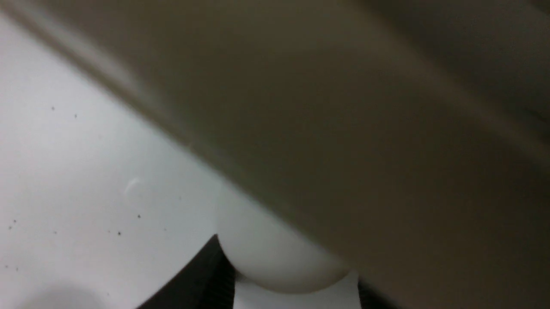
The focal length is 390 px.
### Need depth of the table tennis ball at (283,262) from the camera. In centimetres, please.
It's roughly 10.4 cm from the lens.

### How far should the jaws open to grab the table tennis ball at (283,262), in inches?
My estimate is 0.7 in.

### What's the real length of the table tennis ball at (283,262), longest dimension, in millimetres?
About 36 mm.

